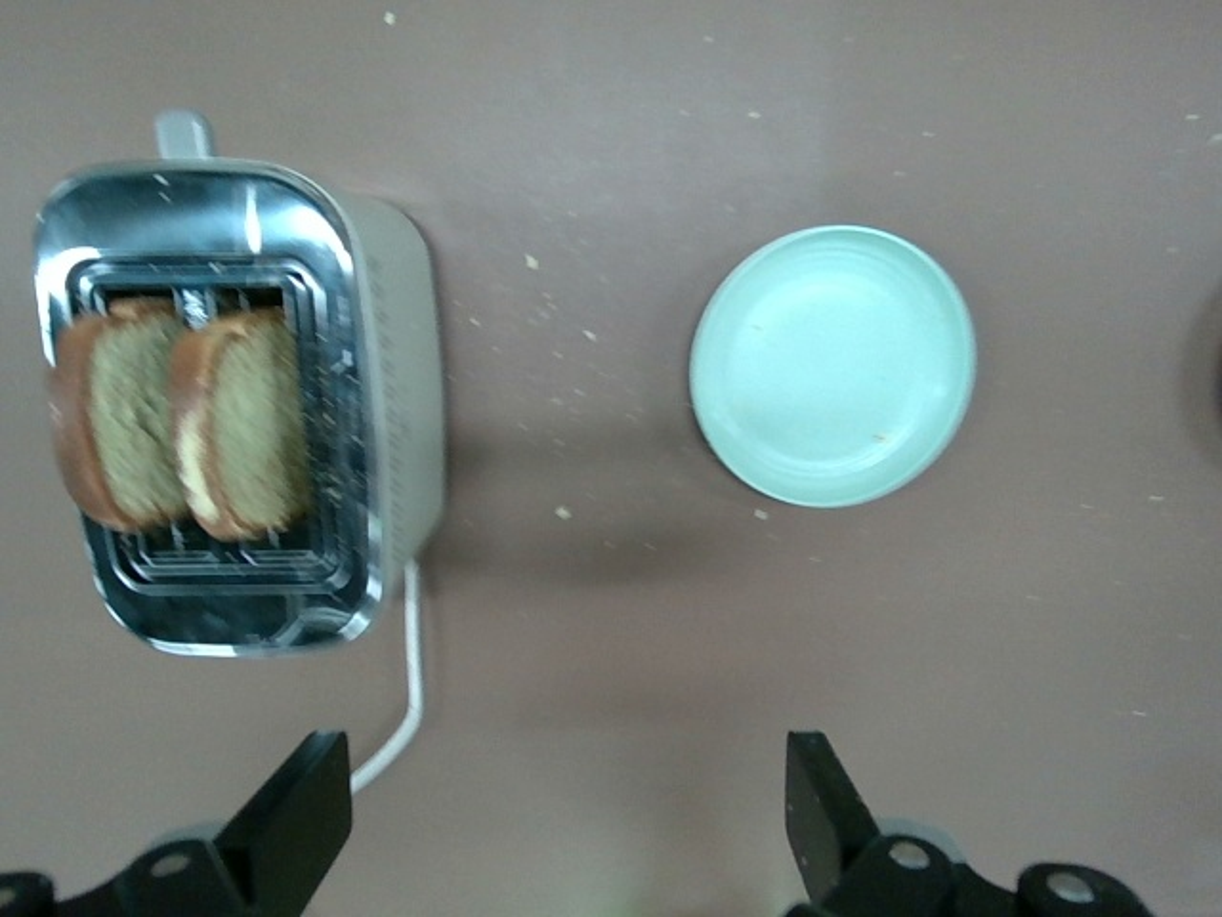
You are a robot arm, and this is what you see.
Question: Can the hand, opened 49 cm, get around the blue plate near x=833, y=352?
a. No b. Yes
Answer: b. Yes

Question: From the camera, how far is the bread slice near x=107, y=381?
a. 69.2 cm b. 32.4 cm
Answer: b. 32.4 cm

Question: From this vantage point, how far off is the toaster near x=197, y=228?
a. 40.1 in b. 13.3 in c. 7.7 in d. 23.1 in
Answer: b. 13.3 in

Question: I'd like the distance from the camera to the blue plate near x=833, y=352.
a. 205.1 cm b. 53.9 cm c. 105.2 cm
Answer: b. 53.9 cm

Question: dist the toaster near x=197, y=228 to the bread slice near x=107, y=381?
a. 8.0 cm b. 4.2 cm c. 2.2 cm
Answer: a. 8.0 cm

